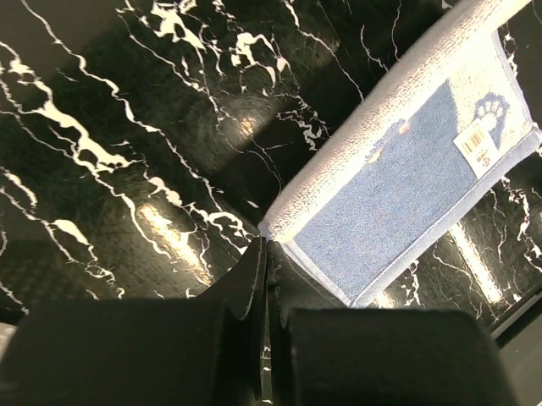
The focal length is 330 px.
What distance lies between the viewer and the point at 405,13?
0.258 meters

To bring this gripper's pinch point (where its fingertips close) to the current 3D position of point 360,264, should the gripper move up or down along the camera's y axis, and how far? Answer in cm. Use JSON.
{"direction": "down", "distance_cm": 3.3}

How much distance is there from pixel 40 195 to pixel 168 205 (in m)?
0.085

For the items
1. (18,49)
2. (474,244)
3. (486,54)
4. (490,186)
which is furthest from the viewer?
(474,244)

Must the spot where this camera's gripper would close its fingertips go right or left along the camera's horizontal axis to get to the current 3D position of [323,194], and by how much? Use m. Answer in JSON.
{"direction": "right", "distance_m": 0.026}

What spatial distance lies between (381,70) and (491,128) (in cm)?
12.0

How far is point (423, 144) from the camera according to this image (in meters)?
0.279

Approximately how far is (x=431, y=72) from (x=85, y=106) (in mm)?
210

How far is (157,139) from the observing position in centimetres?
23.5

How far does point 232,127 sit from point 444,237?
9.04 inches

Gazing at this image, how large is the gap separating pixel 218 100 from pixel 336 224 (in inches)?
5.39

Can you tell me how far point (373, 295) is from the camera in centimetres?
30.6

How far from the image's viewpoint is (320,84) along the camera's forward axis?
0.255 meters

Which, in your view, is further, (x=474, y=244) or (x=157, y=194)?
(x=474, y=244)

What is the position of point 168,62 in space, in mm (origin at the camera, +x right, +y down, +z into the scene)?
(-71, -99, 225)

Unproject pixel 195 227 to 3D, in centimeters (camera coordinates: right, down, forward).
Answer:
(-6.0, 1.6, 25.7)

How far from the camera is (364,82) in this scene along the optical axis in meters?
0.263

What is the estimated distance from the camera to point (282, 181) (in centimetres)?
26.6

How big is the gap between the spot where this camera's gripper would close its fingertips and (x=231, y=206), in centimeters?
11.6

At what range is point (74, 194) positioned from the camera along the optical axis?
0.753 feet

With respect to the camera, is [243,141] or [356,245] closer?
[243,141]

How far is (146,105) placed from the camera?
0.228 m

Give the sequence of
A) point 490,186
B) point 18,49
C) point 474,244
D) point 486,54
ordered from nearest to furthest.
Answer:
1. point 18,49
2. point 486,54
3. point 490,186
4. point 474,244

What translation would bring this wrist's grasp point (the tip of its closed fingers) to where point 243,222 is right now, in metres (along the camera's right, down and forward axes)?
(-0.021, -0.007, 0.116)

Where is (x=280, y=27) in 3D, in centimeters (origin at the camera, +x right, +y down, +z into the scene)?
(0.6, -13.0, 23.7)

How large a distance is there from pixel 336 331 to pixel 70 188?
9.69 inches

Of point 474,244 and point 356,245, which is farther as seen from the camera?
point 474,244
